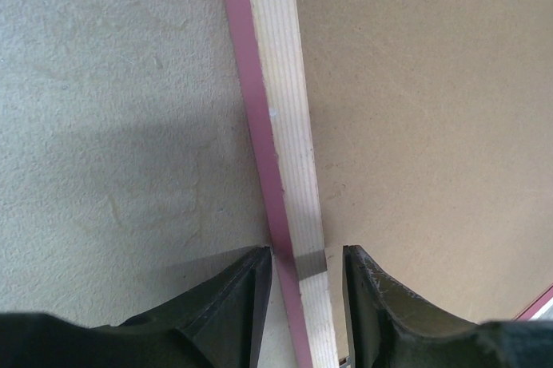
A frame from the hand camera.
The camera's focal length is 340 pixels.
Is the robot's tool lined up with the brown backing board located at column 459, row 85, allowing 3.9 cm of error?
no
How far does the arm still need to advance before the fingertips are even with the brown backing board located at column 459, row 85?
8.8 cm
